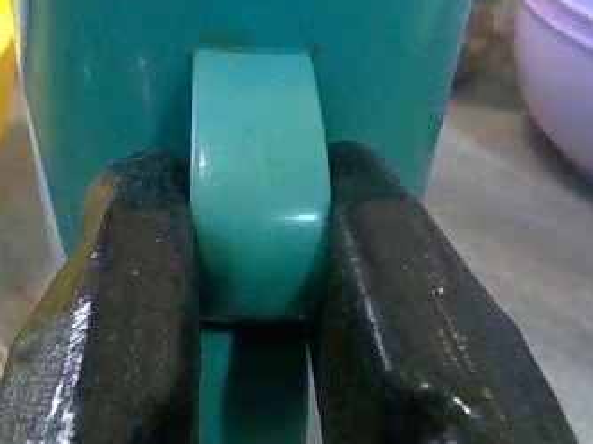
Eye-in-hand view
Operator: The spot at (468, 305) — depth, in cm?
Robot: Estimated at 6.5 cm.
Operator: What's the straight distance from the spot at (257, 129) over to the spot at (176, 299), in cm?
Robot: approx 2.5 cm
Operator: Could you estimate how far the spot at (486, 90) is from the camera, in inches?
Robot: Maybe 14.3 in.
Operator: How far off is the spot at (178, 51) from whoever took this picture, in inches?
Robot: The depth is 3.7 in.
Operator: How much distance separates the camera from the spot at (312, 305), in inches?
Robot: That's 3.1 in.
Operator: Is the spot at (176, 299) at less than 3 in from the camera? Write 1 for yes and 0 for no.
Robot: 1
